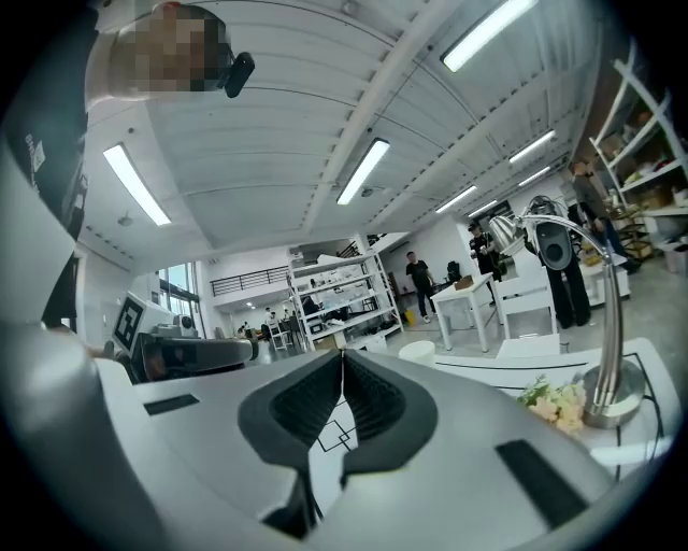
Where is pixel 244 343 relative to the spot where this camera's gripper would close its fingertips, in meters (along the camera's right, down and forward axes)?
(-0.097, 0.023, 0.038)

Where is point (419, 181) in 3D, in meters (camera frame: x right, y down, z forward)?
(1.536, -1.839, 2.895)

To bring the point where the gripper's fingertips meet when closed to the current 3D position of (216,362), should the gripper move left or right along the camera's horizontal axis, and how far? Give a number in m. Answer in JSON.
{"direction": "left", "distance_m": 0.125}

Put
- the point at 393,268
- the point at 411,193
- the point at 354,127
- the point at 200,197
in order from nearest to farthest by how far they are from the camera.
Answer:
the point at 354,127
the point at 200,197
the point at 411,193
the point at 393,268

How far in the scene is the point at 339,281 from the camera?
320.8 centimetres

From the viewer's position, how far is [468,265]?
4.115m

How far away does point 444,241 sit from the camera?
4.501m

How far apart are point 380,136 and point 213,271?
202.84 inches

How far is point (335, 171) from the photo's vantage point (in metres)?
2.007

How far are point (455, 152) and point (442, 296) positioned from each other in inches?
99.22

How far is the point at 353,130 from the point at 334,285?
8.323ft

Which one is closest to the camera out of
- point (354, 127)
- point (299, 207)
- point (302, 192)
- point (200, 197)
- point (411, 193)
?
point (354, 127)

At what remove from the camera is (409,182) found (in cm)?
304.1

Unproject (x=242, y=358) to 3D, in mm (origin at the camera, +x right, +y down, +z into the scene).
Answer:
(-105, 90, 138)

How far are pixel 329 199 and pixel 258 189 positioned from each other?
129.0 cm

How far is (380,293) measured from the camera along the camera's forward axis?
11.525 feet

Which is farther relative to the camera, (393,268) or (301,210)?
(393,268)

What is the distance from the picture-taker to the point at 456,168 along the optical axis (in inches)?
107.16

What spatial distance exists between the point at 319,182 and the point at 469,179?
3816 mm

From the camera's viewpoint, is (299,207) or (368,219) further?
(368,219)

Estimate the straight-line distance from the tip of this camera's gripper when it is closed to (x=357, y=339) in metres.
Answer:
3.232

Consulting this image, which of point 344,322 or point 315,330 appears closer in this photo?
point 315,330

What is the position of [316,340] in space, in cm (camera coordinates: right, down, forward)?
(-48.6, 119.9, 264.4)

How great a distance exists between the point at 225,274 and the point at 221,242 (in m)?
1.720

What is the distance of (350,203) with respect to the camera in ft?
10.690

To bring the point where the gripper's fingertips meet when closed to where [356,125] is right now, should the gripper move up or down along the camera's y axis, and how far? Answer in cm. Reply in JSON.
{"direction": "up", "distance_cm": 162.3}

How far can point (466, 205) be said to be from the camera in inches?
165.19
